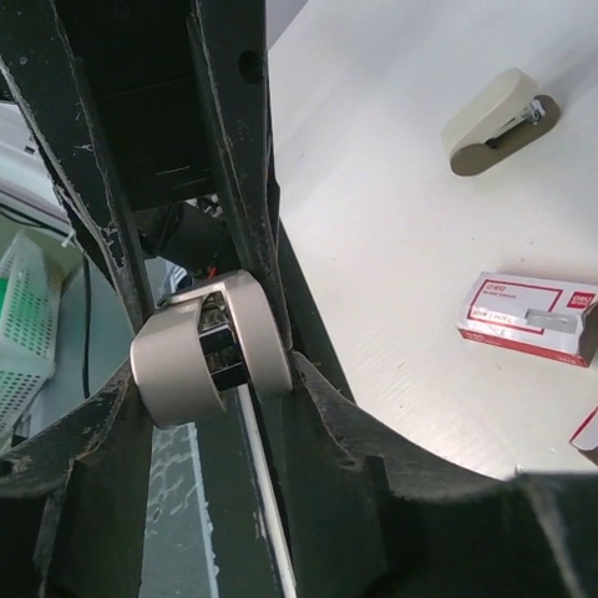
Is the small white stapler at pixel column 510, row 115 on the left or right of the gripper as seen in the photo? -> That's right.
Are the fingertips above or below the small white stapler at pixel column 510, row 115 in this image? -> In the image, the fingertips are below the small white stapler at pixel column 510, row 115.
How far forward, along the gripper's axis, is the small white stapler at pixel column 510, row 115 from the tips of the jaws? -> About 0.20 m along the axis.
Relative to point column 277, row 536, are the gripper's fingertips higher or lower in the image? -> The gripper's fingertips are higher in the image.
